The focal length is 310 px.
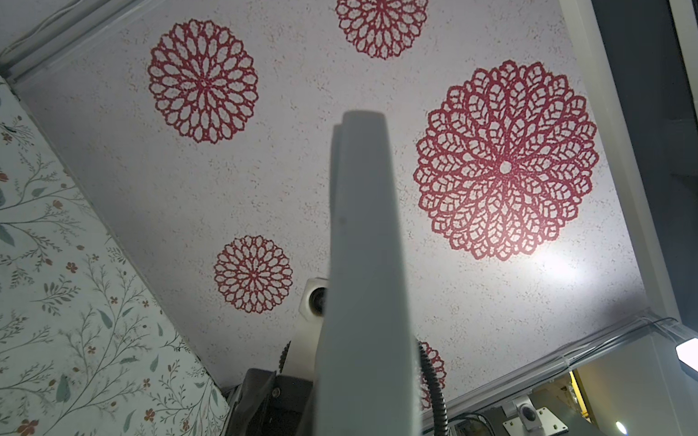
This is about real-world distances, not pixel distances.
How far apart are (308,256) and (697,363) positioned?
76.6 centimetres

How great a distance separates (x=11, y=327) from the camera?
38.0cm

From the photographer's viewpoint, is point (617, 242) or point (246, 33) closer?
point (246, 33)

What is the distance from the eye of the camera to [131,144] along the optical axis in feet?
2.011

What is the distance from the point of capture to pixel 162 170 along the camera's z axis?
625 millimetres

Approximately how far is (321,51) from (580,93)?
0.520 m

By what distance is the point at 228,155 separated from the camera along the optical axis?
0.622 meters

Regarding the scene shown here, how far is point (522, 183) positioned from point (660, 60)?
2.126 meters

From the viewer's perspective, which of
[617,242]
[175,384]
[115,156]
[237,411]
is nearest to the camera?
[237,411]

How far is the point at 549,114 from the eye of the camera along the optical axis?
24.20 inches

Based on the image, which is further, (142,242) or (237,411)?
(142,242)

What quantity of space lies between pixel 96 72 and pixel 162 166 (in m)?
0.194

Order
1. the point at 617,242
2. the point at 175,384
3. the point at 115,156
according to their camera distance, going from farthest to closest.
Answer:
1. the point at 617,242
2. the point at 115,156
3. the point at 175,384

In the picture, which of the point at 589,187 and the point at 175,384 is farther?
the point at 589,187

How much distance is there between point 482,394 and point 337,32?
82.0 centimetres

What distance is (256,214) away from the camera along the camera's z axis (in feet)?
2.131

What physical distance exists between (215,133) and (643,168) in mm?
2670

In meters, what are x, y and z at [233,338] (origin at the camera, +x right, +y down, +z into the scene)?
(-0.266, 0.260, 0.711)

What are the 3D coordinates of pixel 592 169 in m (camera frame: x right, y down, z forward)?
(0.515, -0.097, 0.641)

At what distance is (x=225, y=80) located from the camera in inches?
23.25

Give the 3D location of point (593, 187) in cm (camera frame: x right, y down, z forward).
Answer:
(52.3, -6.0, 65.1)

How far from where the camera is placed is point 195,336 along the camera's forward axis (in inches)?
27.86

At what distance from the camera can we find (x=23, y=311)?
15.73 inches
